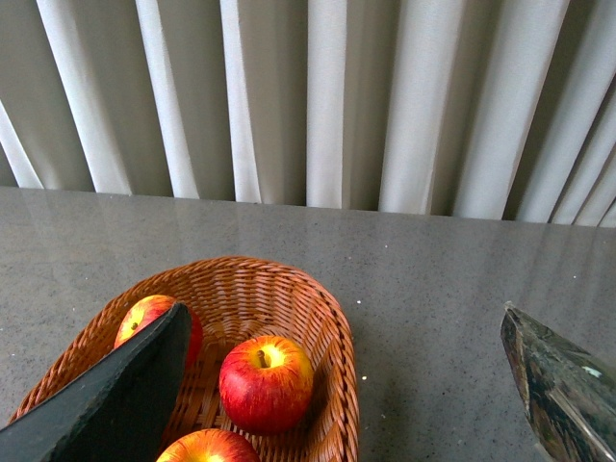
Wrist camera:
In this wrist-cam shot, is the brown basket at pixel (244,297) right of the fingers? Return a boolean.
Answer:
False
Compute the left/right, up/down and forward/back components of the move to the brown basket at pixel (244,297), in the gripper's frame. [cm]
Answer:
7.8 centimetres to the left, then 20.7 centimetres down, then 26.1 centimetres forward
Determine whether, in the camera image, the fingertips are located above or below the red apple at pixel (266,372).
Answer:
Above
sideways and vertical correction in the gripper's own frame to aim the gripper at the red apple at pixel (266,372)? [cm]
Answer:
3.9 centimetres to the left, then 15.8 centimetres down
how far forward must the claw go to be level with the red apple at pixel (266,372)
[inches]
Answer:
4.5 inches
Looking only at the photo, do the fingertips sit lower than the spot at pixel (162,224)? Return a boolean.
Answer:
True
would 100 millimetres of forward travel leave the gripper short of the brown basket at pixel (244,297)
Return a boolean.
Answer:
True
